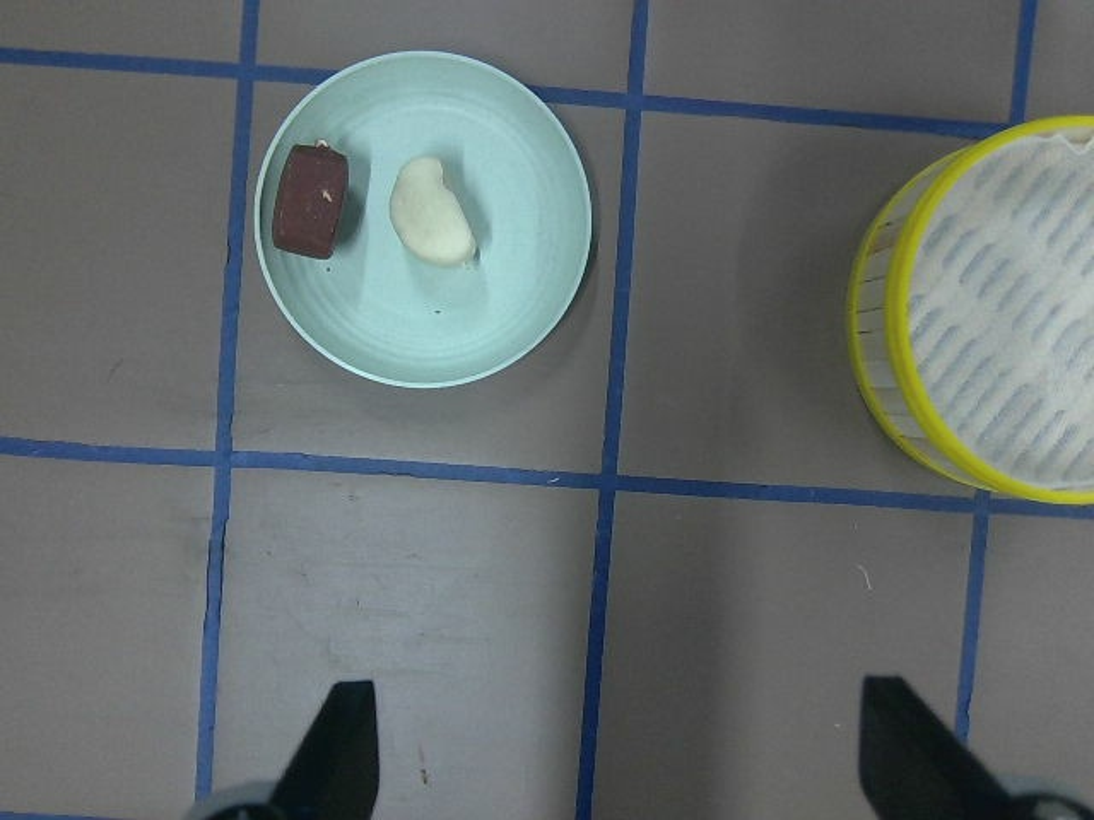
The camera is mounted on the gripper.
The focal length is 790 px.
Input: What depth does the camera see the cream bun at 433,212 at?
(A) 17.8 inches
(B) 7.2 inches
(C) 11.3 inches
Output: (A) 17.8 inches
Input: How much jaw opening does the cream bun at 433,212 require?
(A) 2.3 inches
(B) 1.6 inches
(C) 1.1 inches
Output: (B) 1.6 inches
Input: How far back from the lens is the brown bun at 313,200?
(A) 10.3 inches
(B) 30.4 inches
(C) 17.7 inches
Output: (C) 17.7 inches
